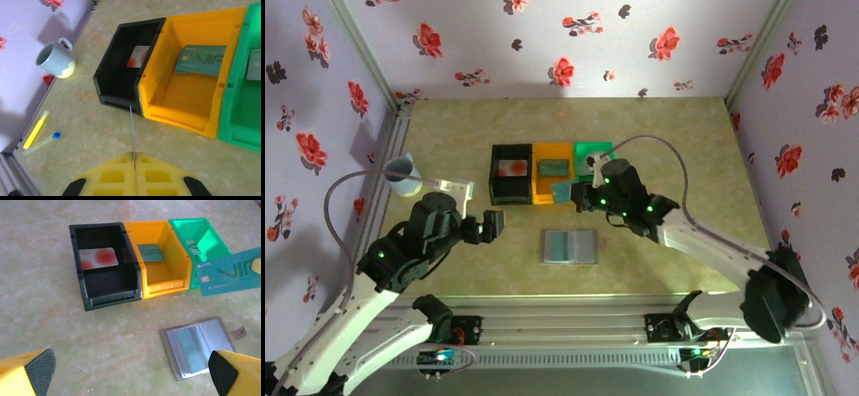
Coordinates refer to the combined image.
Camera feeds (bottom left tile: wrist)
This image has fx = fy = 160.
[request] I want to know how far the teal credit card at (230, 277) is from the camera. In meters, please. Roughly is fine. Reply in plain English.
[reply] The z-distance from the camera to the teal credit card at (230, 277) is 0.23 meters.
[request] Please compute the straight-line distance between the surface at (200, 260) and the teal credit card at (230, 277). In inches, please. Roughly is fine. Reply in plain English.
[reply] The actual distance between the surface at (200, 260) and the teal credit card at (230, 277) is close to 10 inches.
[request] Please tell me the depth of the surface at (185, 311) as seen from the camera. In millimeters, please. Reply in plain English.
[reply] From where the picture was taken, the surface at (185, 311) is about 382 millimeters away.
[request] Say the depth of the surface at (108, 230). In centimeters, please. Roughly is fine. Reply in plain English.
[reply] Relative to the camera, the surface at (108, 230) sits at a depth of 37 centimeters.
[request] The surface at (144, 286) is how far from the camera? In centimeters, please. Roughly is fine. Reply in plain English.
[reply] Measured from the camera, the surface at (144, 286) is 33 centimeters away.
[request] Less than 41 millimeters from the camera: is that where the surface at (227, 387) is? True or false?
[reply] false
